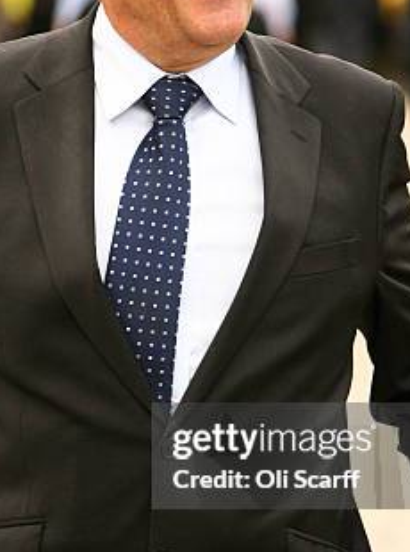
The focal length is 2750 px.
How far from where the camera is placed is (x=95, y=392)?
3058mm

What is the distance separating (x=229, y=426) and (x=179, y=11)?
48cm

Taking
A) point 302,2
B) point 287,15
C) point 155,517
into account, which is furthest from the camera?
point 302,2

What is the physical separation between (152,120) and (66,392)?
357 millimetres

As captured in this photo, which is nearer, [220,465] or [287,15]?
[220,465]

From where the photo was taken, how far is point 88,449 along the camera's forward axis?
306cm

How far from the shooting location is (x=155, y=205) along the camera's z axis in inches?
124

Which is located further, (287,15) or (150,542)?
(287,15)

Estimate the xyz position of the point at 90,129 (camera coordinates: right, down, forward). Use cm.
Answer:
(-13, -17, 319)

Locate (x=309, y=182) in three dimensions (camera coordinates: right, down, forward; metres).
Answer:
(0.12, -0.11, 3.16)

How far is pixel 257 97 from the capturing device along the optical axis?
3221 millimetres

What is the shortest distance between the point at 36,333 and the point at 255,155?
1.14 feet

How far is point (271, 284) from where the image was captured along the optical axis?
122 inches

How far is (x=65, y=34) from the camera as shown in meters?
3.29

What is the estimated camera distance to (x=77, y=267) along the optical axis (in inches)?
121

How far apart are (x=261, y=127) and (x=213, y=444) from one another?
39cm

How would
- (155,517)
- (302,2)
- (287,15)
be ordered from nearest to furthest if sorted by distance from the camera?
(155,517) < (287,15) < (302,2)

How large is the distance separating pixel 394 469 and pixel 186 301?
458mm

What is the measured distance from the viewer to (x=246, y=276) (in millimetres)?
3092

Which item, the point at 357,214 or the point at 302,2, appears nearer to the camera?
the point at 357,214

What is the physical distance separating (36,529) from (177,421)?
201 mm

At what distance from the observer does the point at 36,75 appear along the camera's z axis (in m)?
3.22

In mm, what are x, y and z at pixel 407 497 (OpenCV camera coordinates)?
(262, 287, 3560)
